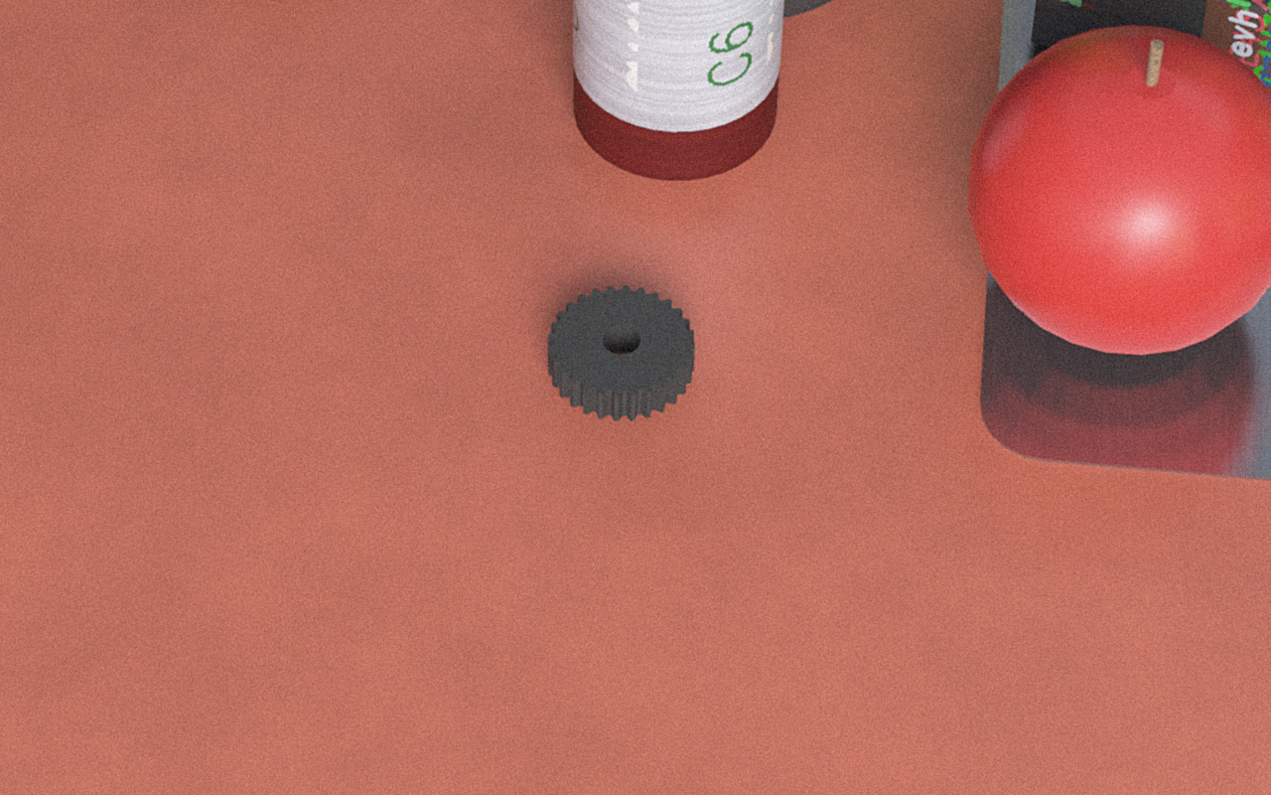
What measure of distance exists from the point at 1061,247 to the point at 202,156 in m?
0.188

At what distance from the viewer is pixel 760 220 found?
859 millimetres

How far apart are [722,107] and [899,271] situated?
0.050 meters

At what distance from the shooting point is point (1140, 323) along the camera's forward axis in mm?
805

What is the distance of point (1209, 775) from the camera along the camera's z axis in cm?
77.0

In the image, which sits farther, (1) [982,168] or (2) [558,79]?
(2) [558,79]

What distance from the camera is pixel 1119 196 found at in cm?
79.2

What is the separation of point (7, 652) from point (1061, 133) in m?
0.224

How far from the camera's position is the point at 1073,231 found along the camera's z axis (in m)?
0.796

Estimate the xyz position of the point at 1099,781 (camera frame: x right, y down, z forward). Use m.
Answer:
(0.086, 0.071, 0.769)

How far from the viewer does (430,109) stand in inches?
34.56

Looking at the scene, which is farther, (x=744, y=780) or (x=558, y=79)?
(x=558, y=79)

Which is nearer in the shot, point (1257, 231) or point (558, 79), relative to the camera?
point (1257, 231)

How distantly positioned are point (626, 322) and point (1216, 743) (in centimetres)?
14.7

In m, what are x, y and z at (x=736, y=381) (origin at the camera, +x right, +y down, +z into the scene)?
(0.020, -0.003, 0.830)

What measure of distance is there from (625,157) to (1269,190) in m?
0.140

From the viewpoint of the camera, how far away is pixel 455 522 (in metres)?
0.806

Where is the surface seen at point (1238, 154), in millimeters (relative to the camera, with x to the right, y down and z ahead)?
(116, -47, 796)

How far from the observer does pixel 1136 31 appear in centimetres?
81.5

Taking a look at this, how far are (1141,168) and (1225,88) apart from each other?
0.086 feet

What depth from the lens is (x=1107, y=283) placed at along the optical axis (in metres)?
0.798
